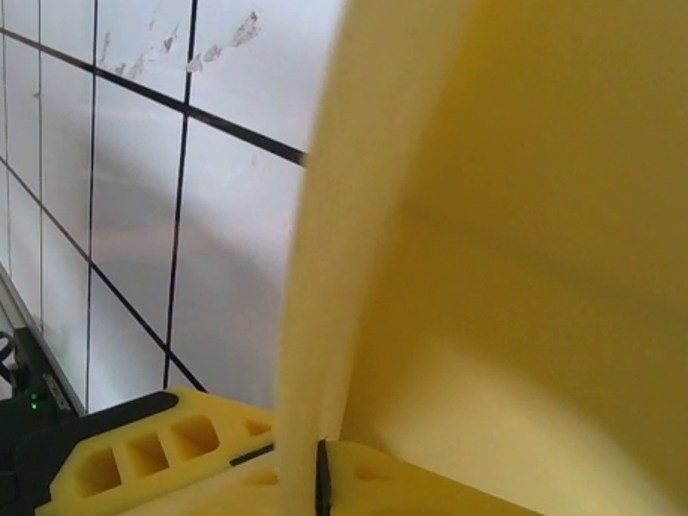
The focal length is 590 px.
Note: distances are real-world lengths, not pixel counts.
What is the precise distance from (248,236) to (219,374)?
5.7 cm

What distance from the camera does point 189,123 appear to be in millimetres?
209

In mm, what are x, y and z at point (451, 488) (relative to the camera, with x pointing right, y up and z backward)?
(13, -29, -74)

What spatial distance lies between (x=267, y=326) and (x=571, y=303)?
10.1 cm

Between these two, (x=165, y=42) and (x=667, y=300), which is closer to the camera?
(x=667, y=300)

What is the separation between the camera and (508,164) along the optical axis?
0.112 metres

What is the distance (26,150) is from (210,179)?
0.873 feet

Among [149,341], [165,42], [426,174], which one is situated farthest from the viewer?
[149,341]

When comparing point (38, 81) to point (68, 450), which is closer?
point (68, 450)

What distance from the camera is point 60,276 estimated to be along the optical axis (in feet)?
1.186

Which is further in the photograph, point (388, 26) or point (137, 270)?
point (137, 270)

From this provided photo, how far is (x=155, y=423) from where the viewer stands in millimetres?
143

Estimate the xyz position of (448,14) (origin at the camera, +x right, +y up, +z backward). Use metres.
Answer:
(0.021, 0.048, -0.118)

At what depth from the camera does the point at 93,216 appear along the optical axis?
0.301 meters

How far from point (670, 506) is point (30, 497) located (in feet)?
0.423

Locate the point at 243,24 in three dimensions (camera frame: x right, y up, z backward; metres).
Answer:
(-0.030, 0.070, -0.176)

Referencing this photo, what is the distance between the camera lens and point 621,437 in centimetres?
10.3

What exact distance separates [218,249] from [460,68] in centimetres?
11.4

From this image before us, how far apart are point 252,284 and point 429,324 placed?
0.245 ft

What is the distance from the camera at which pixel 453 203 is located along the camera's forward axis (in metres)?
0.123

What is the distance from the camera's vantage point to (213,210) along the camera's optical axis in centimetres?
20.2

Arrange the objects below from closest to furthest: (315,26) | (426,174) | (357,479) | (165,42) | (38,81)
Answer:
(357,479) → (426,174) → (315,26) → (165,42) → (38,81)

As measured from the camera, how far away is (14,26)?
390 millimetres
